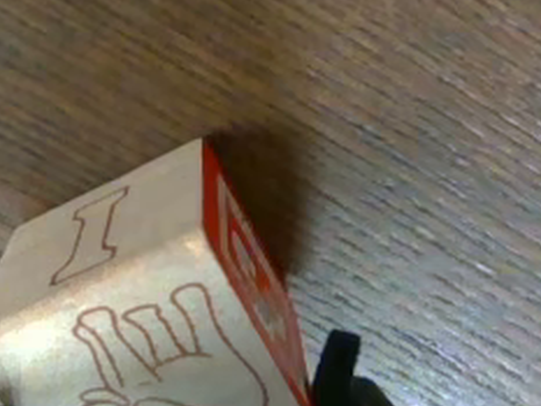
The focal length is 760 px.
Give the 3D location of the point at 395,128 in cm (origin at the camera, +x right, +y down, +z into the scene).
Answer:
(1.6, -1.0, 10.6)

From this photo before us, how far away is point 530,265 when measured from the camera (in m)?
0.117

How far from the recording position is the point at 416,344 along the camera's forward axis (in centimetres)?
12.1

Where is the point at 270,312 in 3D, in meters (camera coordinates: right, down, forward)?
(0.000, 0.013, 0.096)

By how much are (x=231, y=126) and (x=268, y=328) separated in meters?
0.028

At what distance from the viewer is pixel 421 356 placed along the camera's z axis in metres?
0.122

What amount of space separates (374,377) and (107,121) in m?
0.057

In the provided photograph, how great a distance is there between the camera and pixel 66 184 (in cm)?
10.5

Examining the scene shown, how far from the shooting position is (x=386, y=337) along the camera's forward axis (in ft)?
0.395

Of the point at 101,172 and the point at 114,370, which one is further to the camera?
the point at 101,172

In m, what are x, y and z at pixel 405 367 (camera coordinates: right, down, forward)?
(0.020, 0.025, 0.123)

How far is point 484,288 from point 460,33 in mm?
38

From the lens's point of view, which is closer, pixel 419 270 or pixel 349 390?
pixel 349 390

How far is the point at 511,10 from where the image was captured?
0.329 feet

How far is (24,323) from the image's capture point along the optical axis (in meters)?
0.083

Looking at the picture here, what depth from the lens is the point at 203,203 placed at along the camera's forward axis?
86 mm

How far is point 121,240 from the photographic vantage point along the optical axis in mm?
87

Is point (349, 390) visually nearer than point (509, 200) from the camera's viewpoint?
Yes

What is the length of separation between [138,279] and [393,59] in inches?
1.77

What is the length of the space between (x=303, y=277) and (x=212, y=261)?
0.035 meters
